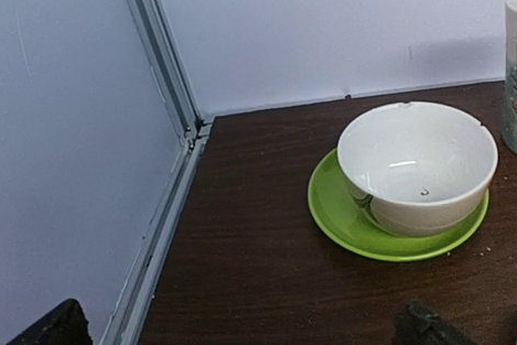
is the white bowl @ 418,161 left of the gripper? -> no
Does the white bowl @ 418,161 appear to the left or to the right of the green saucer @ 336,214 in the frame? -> right
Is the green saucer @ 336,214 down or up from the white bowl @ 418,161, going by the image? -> down
